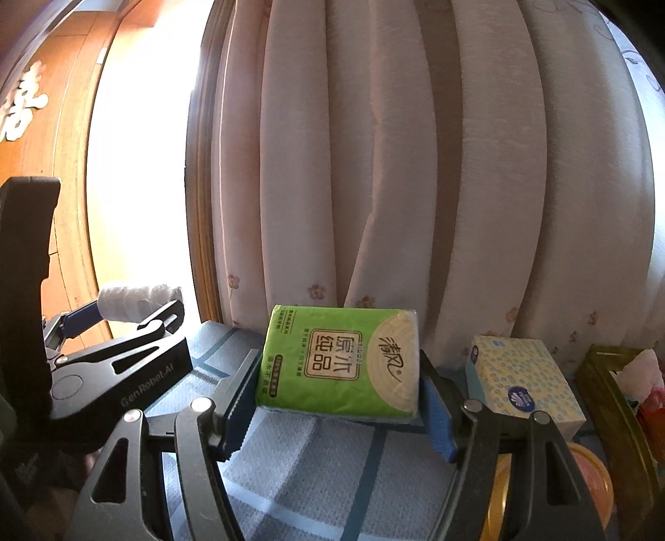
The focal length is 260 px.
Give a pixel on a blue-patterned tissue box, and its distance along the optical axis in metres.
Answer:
(524, 383), 0.154 metres

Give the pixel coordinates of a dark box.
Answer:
(615, 400)

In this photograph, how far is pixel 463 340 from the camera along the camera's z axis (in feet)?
0.815

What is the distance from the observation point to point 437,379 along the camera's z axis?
0.087 m

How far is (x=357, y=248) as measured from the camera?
0.252 metres

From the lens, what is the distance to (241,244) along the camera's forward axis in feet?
0.878

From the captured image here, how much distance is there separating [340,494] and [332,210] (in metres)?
0.246

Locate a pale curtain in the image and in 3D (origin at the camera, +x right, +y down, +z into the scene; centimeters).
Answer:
[416, 167], at (6.7, -9.8, 18.6)

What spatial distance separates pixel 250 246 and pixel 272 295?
0.061 metres

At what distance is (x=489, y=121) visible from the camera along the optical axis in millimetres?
155

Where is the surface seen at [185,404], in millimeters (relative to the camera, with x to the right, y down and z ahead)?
(-137, 108, 187)

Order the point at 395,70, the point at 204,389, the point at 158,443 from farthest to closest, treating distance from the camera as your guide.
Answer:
the point at 204,389 > the point at 395,70 > the point at 158,443

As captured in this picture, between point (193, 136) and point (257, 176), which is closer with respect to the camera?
point (257, 176)

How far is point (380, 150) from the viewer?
175 millimetres

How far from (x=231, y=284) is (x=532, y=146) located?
0.355 meters

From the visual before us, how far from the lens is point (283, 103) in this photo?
18.8 centimetres

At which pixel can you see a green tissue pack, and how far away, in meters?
(341,362), 0.097 meters

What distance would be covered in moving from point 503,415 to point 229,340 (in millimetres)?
292

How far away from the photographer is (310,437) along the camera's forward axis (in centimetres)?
17.6

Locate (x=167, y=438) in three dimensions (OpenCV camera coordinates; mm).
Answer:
(-53, 48, 57)

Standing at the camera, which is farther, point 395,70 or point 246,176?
point 246,176
